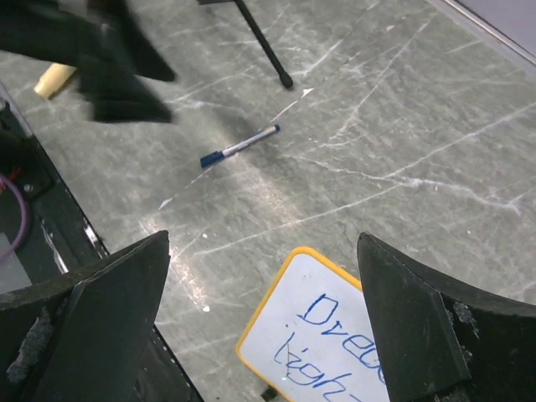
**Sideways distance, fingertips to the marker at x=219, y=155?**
8.7 cm to the left.

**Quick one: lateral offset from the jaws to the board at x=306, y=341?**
4.0 cm to the right.

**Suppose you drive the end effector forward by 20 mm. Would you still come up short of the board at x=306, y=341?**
Yes.

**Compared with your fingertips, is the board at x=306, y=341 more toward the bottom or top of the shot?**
Bottom.

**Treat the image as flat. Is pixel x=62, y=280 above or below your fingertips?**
Below.

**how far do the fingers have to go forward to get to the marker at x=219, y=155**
Around 31.7 cm.

